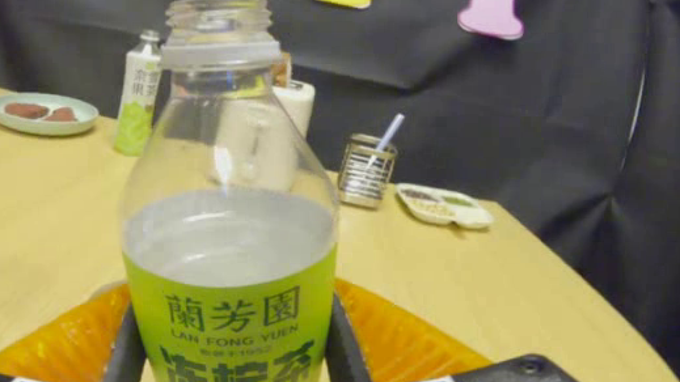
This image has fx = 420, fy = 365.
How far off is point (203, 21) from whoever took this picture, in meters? About 0.094 meters.
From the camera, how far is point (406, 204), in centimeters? I'd estimate 62.5 centimeters.
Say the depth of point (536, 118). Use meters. Around 0.848 meters.
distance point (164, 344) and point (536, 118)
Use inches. Close to 35.9 inches.
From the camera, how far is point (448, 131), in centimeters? Close to 86.5 centimeters.
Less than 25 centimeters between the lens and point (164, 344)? yes
